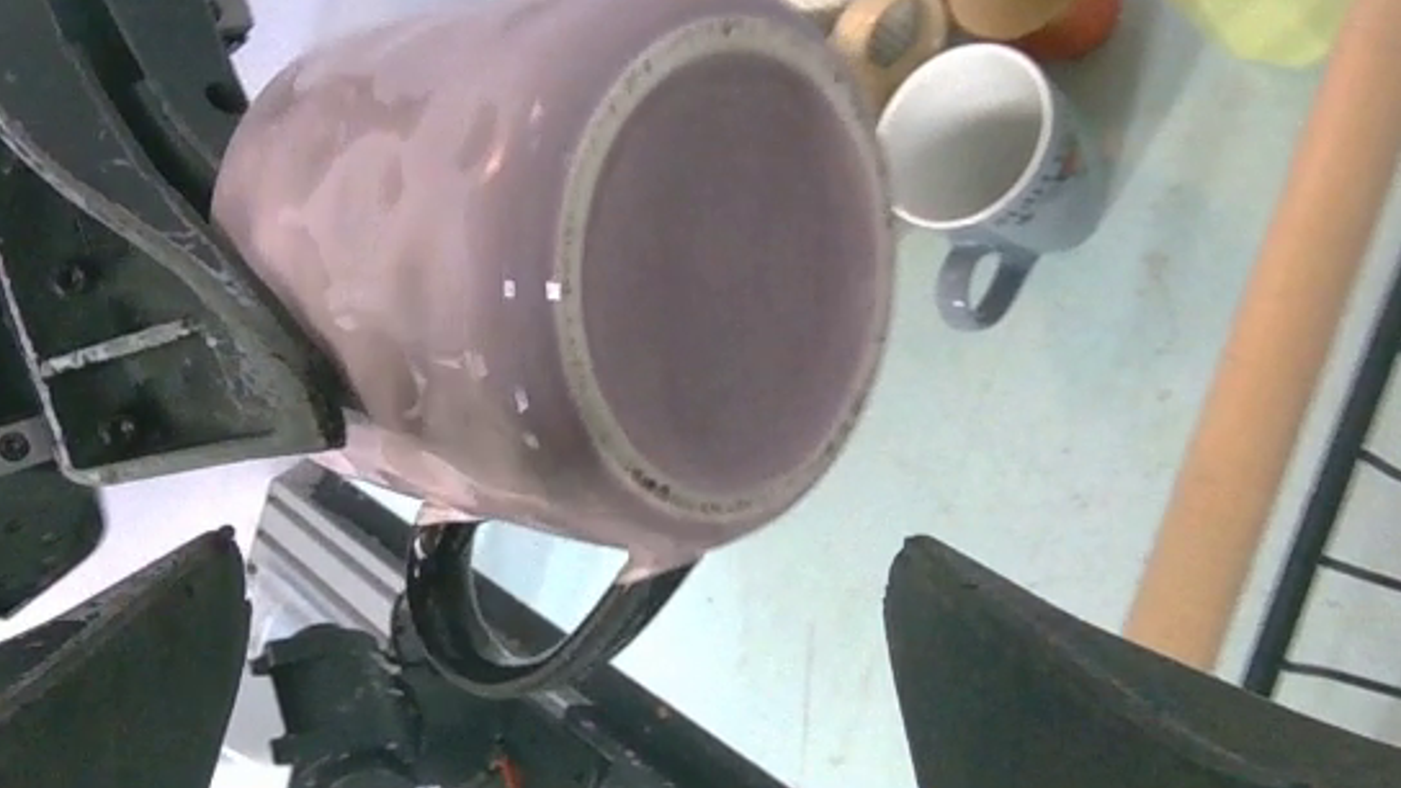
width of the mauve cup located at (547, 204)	3.3 inches.
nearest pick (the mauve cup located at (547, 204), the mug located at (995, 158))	The mauve cup.
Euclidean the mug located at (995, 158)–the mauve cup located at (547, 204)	12.9 inches.
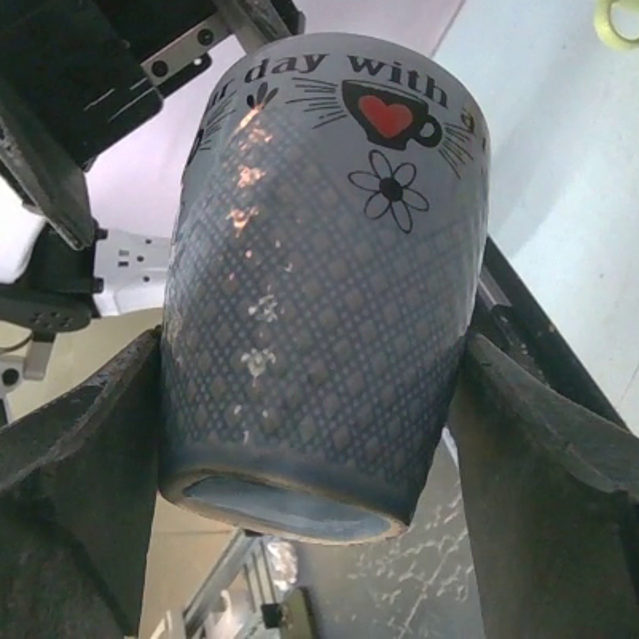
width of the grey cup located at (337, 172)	2.3 inches.
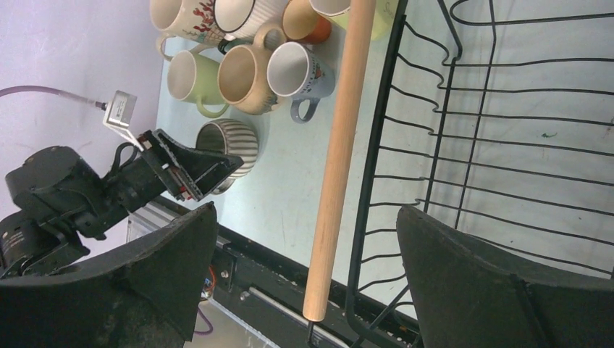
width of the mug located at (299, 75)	3.3 inches.
